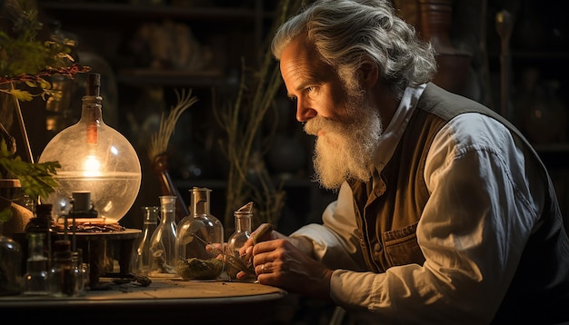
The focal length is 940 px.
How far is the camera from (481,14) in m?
4.35

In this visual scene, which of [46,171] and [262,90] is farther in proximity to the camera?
[262,90]

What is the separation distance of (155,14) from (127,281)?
2951 millimetres

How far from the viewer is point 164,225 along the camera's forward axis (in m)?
2.33

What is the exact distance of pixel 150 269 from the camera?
2.34 meters

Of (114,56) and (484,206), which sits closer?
(484,206)

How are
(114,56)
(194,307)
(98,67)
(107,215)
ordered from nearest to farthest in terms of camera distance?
(194,307) → (107,215) → (98,67) → (114,56)

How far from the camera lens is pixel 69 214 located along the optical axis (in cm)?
186

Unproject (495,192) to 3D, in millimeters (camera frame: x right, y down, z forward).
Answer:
(485, 68, 2154)

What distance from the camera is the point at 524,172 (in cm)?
229

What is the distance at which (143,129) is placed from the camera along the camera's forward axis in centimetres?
481

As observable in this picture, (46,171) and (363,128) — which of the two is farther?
(363,128)

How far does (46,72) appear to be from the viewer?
207 cm

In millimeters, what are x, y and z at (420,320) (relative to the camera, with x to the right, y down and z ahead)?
(310, 360, 2141)

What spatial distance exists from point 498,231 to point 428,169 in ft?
0.82

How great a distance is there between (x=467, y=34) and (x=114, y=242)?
8.41 ft

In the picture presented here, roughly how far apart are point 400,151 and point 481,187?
1.17 ft

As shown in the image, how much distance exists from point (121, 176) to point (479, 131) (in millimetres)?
854

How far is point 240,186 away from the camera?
395 cm

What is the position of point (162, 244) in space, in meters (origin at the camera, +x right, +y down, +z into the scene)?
(-0.30, 0.20, 2.33)

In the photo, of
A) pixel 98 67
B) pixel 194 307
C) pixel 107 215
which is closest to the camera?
pixel 194 307

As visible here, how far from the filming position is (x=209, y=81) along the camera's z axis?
189 inches

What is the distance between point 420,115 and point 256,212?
5.21 ft
